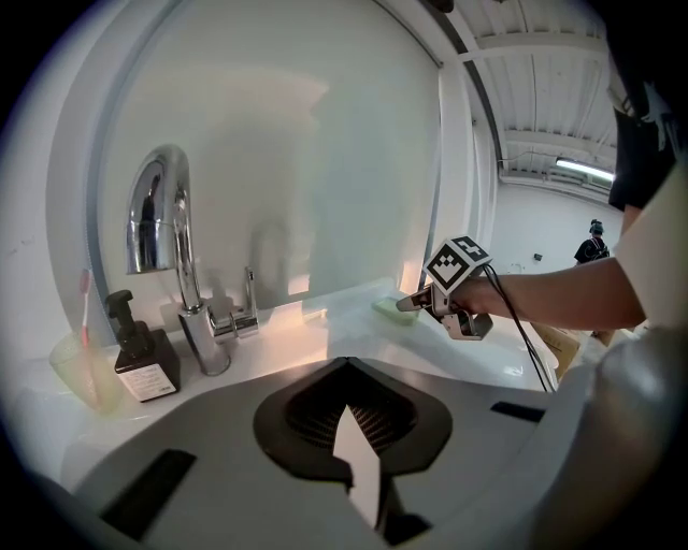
[request] Compare the depth of point (248, 388) and the dish located at (388, 310); which is closer to the camera?
[reply] point (248, 388)
[request] Give the depth of point (307, 190) relative to the camera. (in cm) Round it.
[reply] 41
[request] how far the dish located at (388, 310) from point (307, 190)
(in cm) Round it.
[reply] 39
[request] Is point (305, 232) located more distant from the camera compared to point (262, 338)?
[reply] yes
[request] How far is point (248, 388) away from point (468, 289) in cm? Round it.
[reply] 35
[request] Along the viewing direction, how far away is point (280, 170) in cm? Round it.
[reply] 35
[request] What's the straight distance from point (305, 232) over to point (262, 338) in cm? Round it.
[reply] 30
[request] What depth would a depth sensor at the camera report for point (468, 289) in cm? Round it.
[reply] 22
